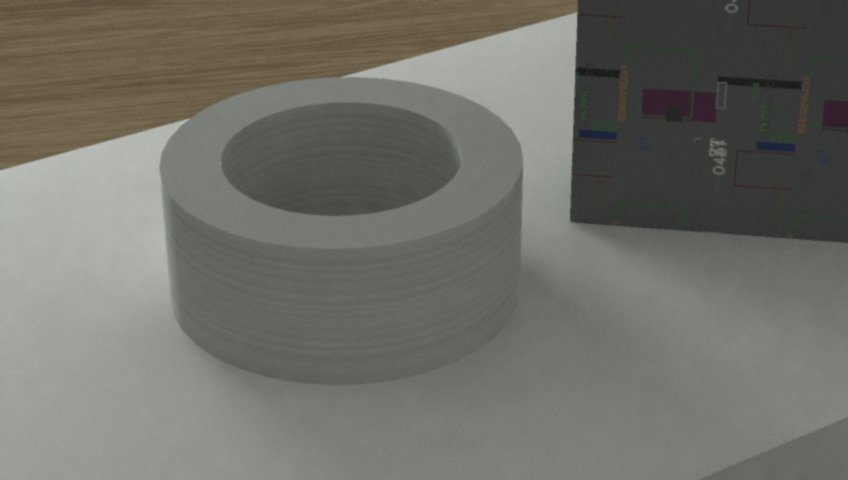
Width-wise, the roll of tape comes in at 0.111 metres.
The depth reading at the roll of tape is 0.584 metres.
